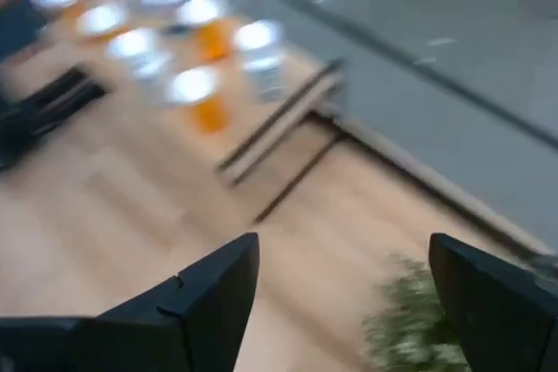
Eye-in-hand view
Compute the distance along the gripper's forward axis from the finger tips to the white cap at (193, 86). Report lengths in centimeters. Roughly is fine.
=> 28
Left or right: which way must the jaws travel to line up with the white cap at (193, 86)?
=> left
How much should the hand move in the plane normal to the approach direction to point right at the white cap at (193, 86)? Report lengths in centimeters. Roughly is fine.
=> left: 14, then up: 3
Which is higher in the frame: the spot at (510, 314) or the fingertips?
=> the fingertips
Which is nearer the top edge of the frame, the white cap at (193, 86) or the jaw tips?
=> the white cap at (193, 86)
